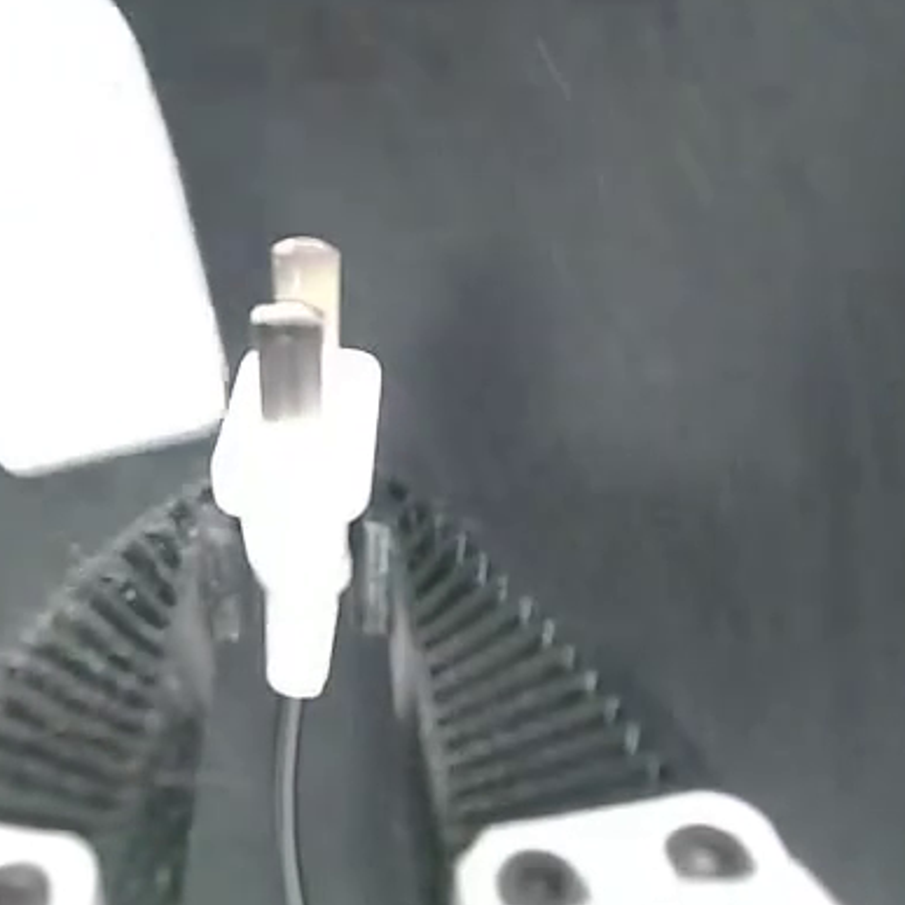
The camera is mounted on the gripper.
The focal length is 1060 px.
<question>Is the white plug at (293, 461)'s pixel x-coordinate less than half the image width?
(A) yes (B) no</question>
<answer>(A) yes</answer>
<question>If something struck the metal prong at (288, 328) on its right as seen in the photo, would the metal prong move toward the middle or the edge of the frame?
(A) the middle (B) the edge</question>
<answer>(B) the edge</answer>
